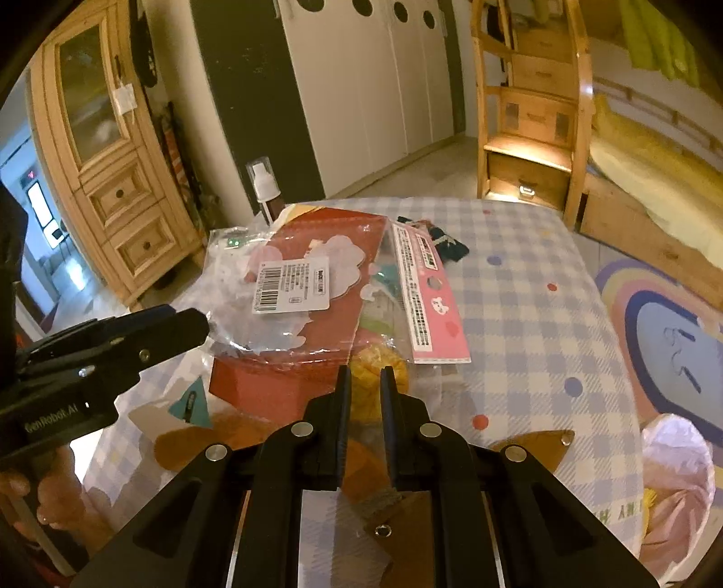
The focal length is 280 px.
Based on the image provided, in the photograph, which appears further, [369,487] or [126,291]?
[126,291]

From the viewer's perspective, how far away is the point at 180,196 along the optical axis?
865 mm

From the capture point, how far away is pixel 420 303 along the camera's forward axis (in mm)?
136

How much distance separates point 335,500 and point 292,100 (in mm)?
1247

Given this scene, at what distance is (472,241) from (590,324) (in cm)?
14.3

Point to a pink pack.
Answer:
(429, 299)

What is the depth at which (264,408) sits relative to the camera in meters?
0.122

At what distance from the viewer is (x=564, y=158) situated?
2.852ft

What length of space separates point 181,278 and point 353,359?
135.4 centimetres

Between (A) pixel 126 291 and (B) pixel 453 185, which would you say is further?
(B) pixel 453 185

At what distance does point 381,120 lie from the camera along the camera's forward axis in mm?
1317

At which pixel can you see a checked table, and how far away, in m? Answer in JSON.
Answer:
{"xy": [520, 290], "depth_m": 0.207}

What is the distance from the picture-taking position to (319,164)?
1150 mm

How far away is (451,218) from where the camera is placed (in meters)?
0.299

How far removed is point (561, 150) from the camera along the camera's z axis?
3.074 ft

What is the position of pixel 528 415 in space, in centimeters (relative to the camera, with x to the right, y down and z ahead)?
(9.7, 6.4, 13.6)

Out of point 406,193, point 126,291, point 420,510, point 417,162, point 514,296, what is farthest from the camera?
point 417,162

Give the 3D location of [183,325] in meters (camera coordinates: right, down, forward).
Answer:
(-0.083, 0.008, 0.107)

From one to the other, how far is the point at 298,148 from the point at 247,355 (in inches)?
45.78

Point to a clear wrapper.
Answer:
(294, 290)
